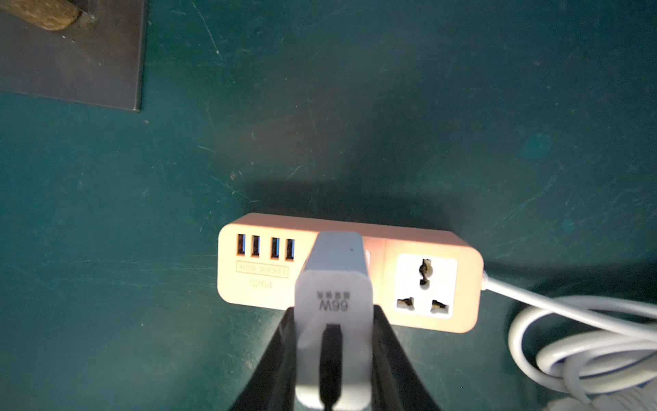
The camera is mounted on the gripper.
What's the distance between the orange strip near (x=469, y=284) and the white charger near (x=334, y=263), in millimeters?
93
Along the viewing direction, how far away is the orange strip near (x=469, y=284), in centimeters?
12.9
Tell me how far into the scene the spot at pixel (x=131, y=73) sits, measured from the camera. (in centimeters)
16.7
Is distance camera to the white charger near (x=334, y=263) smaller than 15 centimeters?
yes
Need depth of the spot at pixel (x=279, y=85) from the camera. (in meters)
0.160
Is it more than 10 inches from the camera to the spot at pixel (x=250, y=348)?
no
